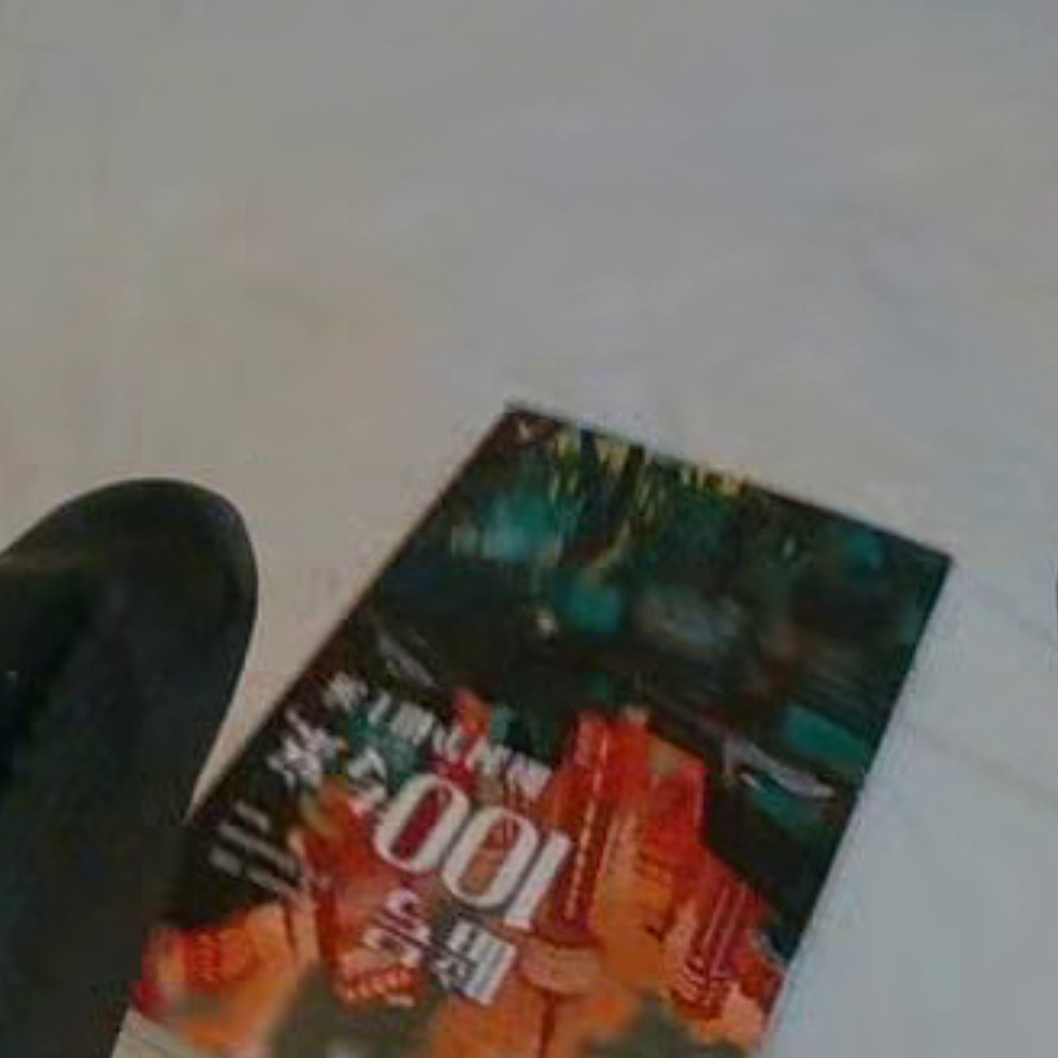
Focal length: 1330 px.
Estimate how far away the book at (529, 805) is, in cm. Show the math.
Actual size: about 14.2 cm
Opposite edges: (278, 706), (809, 917)
Size in the image = sqrt((809 - 278)^2 + (917 - 706)^2) = 571 px
Depth = focal length * actual size / size in the image = 1330 * 14.2 / 571 = 33.1 cm
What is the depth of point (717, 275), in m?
0.484
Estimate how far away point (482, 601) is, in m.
0.365
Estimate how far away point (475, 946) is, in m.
0.291
